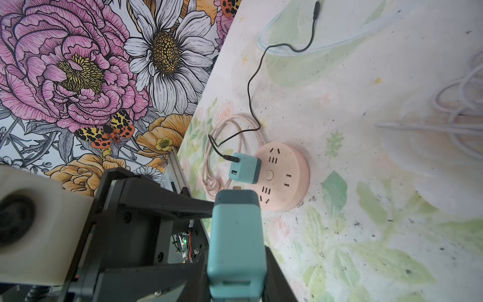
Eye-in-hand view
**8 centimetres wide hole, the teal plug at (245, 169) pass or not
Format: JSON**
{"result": true}

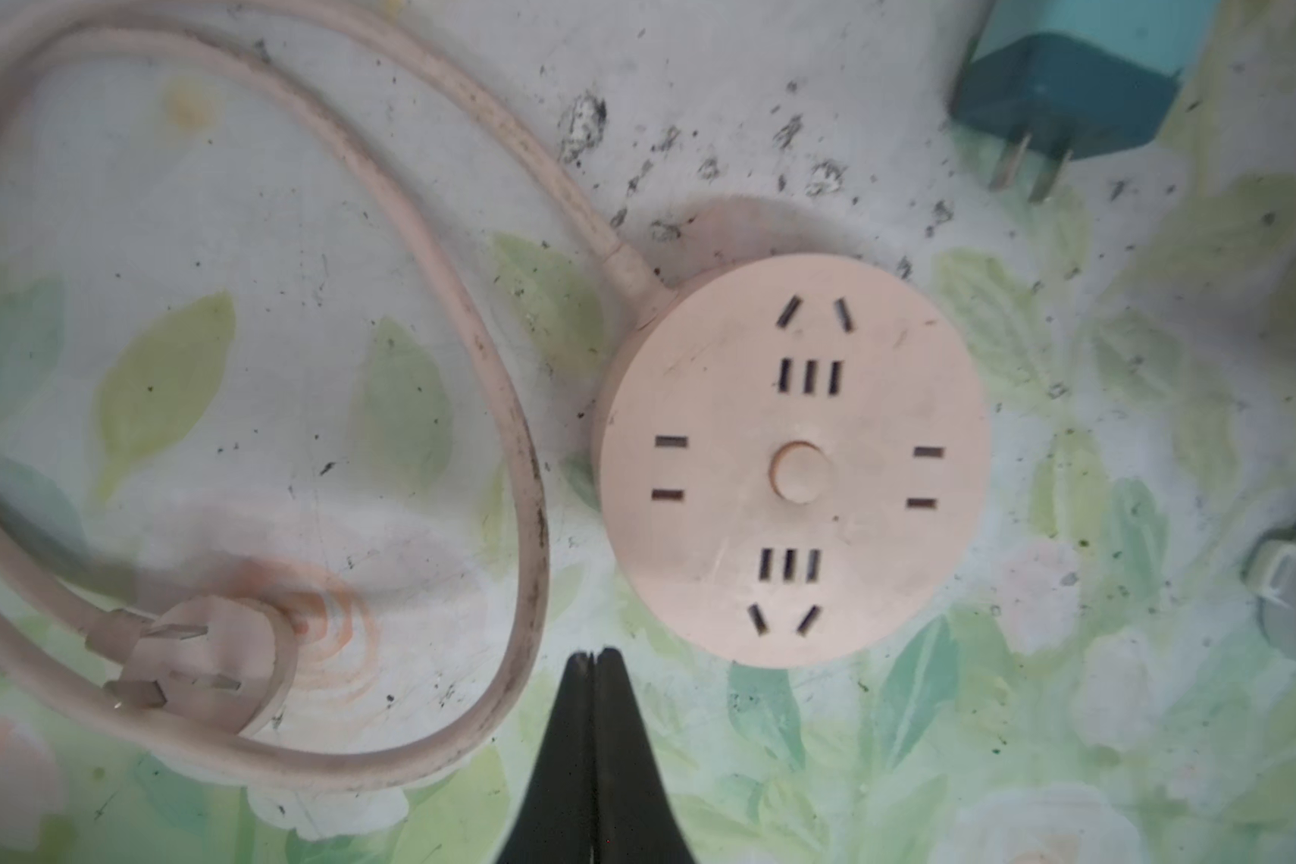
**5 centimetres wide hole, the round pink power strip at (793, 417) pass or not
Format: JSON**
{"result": false}

